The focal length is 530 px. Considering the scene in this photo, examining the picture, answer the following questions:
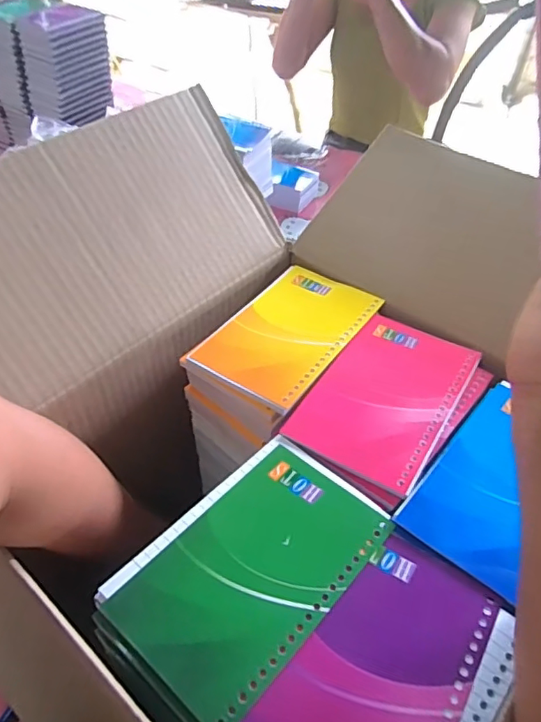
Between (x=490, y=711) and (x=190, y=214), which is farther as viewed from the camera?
(x=190, y=214)

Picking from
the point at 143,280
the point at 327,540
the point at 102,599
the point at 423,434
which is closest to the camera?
the point at 102,599

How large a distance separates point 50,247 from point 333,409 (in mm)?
208

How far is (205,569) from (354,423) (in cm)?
12.7

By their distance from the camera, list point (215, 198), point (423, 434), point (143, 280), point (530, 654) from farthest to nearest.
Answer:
point (215, 198)
point (143, 280)
point (423, 434)
point (530, 654)

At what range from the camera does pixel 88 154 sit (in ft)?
1.194

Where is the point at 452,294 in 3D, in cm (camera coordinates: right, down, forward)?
(13.5, -4.9, 40.0)

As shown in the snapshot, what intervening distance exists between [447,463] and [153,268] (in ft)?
0.762

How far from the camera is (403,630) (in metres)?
0.239

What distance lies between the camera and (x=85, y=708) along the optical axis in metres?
0.221

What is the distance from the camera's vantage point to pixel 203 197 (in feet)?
1.340

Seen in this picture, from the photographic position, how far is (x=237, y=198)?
424 mm

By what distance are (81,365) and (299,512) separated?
16.6 centimetres

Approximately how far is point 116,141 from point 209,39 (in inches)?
72.32

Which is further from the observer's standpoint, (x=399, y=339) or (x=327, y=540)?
(x=399, y=339)

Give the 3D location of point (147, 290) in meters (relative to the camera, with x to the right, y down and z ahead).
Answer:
(-0.085, -0.049, 0.369)

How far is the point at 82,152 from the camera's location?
0.362 meters

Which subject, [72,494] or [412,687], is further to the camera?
[72,494]

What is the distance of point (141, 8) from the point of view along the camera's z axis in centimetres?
206.4

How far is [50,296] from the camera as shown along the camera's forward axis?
0.335 metres

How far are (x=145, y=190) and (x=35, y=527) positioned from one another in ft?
0.799

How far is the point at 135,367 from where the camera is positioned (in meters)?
0.365

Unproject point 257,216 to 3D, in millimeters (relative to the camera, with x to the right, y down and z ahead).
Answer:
(-11, -115, 432)
